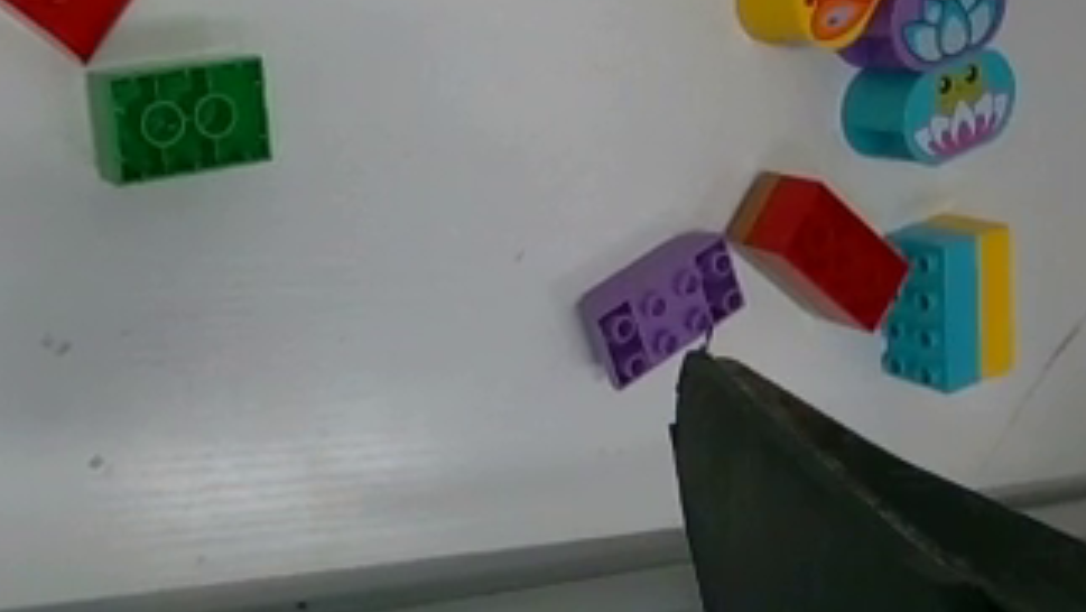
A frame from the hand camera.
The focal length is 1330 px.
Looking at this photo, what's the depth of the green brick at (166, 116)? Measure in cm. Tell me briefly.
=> Relative to the camera, the green brick at (166, 116) sits at a depth of 38.0 centimeters.
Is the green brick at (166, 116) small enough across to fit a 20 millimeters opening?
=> no
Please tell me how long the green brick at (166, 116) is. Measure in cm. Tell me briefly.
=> The actual length of the green brick at (166, 116) is close to 5.0 centimeters.
